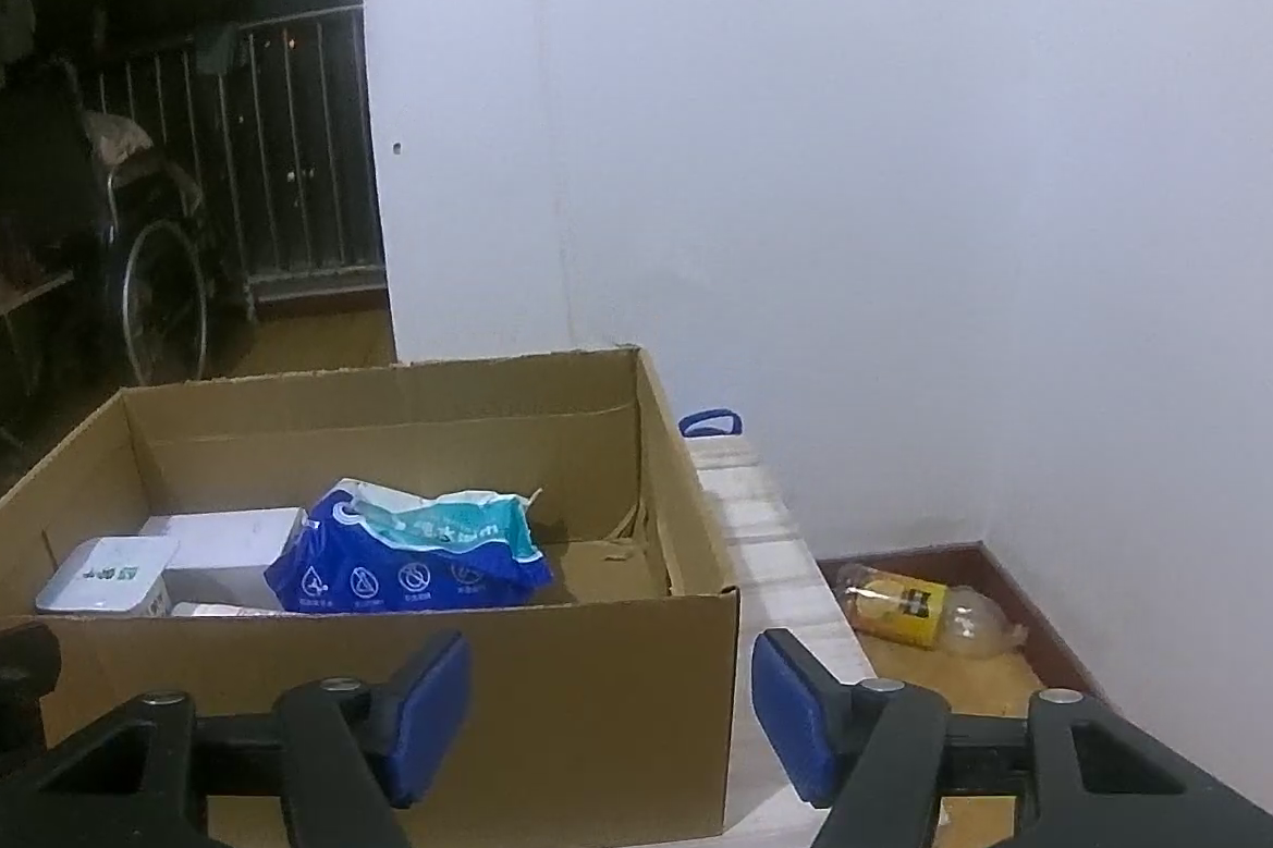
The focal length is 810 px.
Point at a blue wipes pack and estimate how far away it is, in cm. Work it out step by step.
Position in the image: (374, 548)
Edges: (289, 547), (533, 540)
Size in pixels = √((533 - 289)² + (547 - 540)²) = 244 px
Real size ≈ 11.5 cm
Depth = focal length · real size / size in pixels = 810 · 11.5 / 244 = 38.2 cm
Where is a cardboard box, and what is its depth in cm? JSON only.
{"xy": [597, 729], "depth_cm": 23.6}
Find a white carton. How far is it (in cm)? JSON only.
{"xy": [113, 573], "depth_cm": 31.2}
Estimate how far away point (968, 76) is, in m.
0.789
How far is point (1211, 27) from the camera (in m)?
0.480
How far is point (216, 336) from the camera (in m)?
2.074
